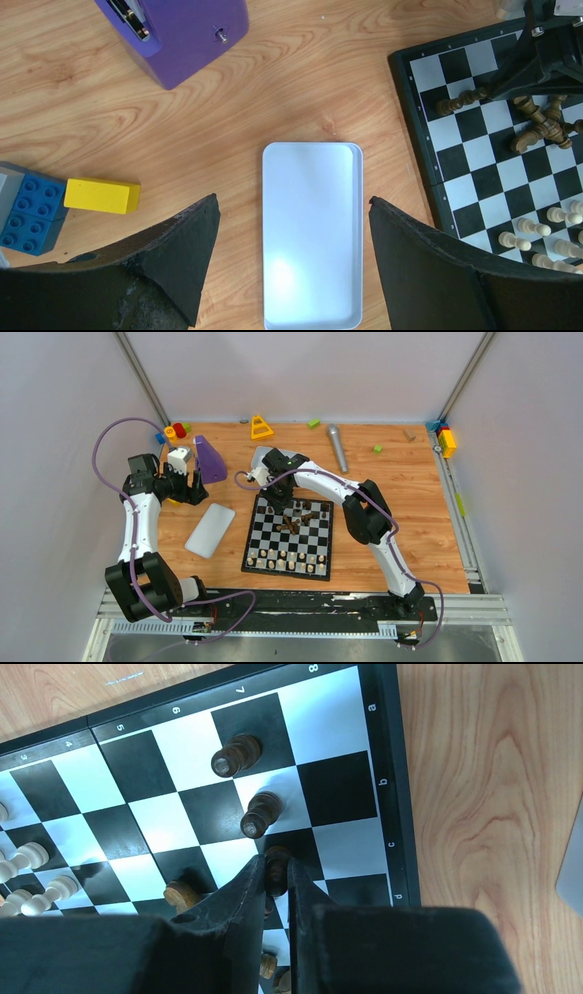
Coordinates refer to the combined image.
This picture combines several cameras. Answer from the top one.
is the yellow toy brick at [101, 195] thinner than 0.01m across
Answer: No
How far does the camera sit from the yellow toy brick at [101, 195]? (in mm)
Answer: 252mm or so.
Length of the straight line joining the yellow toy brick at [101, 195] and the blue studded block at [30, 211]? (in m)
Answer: I'd say 0.062m.
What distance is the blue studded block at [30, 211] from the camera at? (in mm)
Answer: Roughly 251mm.
